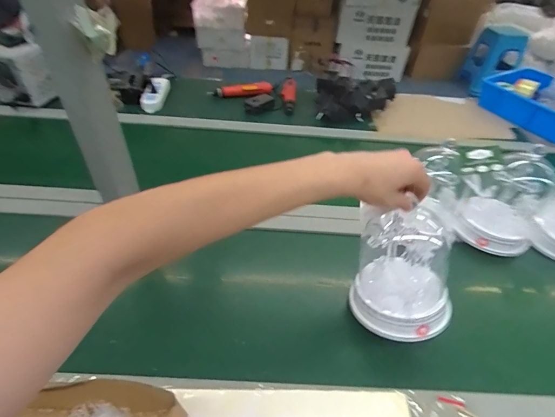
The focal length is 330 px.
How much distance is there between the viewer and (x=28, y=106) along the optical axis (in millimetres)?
962

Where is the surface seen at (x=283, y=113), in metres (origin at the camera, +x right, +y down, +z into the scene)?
(0.019, -0.313, 1.080)

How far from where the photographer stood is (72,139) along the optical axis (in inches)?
39.08

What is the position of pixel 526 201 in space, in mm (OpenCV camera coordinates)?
(499, -14, 654)

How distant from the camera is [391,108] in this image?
3.608 ft

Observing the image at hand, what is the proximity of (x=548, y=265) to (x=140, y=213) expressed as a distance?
0.844 m

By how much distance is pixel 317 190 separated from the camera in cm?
33.5

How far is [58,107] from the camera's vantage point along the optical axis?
977 millimetres

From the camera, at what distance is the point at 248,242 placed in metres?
0.672

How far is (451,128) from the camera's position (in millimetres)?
1165

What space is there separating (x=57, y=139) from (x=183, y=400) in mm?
888

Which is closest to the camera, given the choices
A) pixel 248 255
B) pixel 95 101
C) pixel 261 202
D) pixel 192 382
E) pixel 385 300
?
pixel 261 202

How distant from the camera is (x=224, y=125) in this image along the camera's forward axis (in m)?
1.004

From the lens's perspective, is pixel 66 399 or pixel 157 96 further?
pixel 157 96

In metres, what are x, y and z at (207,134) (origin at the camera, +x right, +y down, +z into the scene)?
(-0.218, -0.228, 1.011)

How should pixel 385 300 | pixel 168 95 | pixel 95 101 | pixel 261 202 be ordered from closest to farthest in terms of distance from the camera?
pixel 261 202, pixel 385 300, pixel 95 101, pixel 168 95

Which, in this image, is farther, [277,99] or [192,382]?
[277,99]

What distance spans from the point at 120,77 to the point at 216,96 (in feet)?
1.044

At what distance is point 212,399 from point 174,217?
12.73 inches

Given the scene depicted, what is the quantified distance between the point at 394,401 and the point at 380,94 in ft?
2.840

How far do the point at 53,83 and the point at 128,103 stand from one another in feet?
0.675

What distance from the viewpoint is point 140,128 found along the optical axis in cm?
96.8

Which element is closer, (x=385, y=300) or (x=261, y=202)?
(x=261, y=202)
